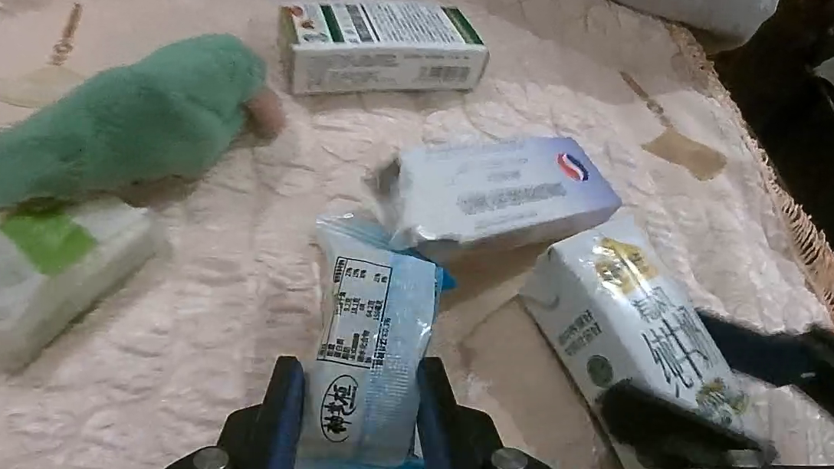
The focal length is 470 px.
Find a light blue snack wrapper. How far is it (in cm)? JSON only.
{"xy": [372, 365], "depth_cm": 12.0}
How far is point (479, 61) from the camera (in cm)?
22.9
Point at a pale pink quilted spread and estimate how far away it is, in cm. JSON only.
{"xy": [179, 398], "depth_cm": 13.9}
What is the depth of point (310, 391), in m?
0.118
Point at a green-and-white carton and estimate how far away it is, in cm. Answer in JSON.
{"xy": [384, 47], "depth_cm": 21.2}
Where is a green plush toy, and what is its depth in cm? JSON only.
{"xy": [127, 128], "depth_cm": 15.1}
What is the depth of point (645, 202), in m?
0.220
